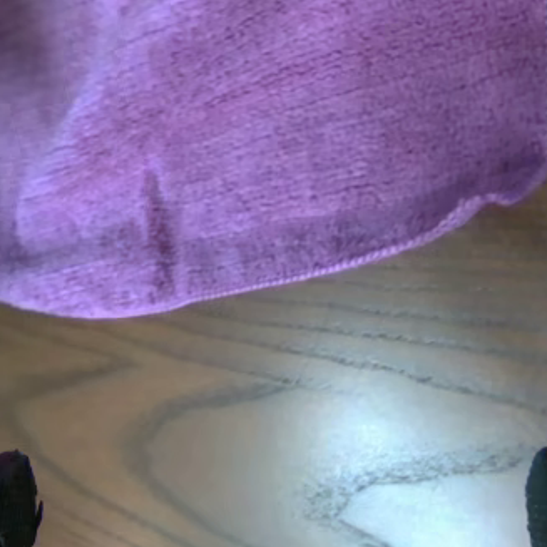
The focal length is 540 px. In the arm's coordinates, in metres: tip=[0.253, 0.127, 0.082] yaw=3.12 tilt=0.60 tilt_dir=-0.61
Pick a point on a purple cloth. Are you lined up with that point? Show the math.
Purple cloth: pixel (201, 148)
Going straight down, the gripper lands at: (419, 376)
Offset right in the picture ≈ -0.086 m
Offset up in the picture ≈ 0.078 m
Picture right, in the arm's axes = (cos(yaw), sin(yaw)) = (cos(3.12), sin(3.12)) = (-1.000, 0.022)
Picture up, in the arm's axes = (-sin(yaw), cos(yaw)) = (-0.022, -1.000)
Move = offset right × picture right + offset up × picture up = -0.086 × (-1.000, 0.022) + 0.078 × (-0.022, -1.000) = (0.084, -0.080) m
Goal = tip + move = (0.253, 0.127) + (0.084, -0.080) = (0.337, 0.047) m
Distance to move = √(0.084² + (-0.080)²) = 0.116 m
Lined up (within 0.02 m)? 0.116 ≥ 0.02, so no
